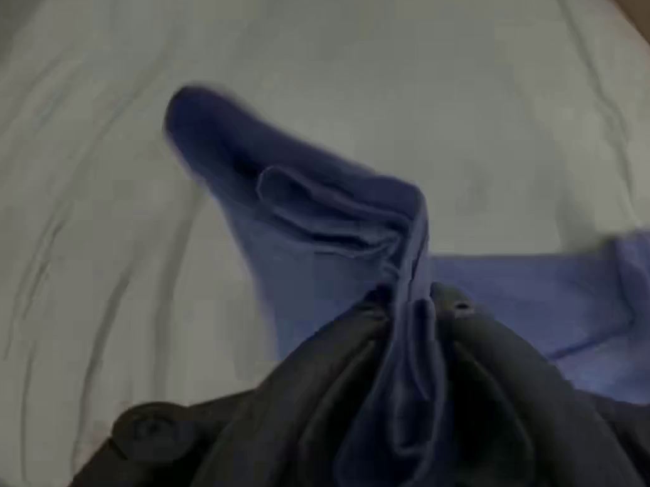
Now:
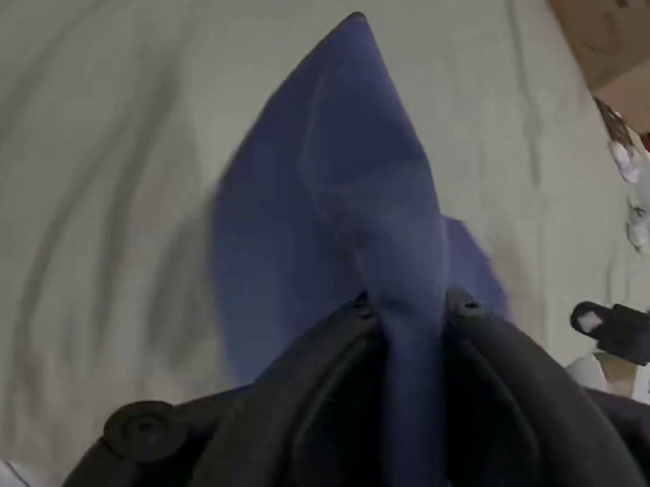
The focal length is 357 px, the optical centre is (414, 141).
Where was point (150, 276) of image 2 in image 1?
[205, 338]
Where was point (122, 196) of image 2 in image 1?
[174, 264]
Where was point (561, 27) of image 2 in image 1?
[627, 16]
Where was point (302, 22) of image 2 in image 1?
[343, 71]
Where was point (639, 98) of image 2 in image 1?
out of view
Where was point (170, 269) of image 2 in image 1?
[224, 330]
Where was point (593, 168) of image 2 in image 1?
out of view
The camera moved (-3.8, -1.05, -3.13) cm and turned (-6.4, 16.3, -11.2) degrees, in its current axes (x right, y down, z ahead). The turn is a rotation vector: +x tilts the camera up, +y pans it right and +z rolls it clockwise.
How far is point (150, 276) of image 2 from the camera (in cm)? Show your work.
Same point in image 1: (205, 338)
Lens distortion: too large to triangulate
Depth ~ 18.4 cm
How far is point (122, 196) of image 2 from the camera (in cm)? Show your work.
Same point in image 1: (174, 264)
Lens distortion: too large to triangulate
Depth ~ 19.1 cm
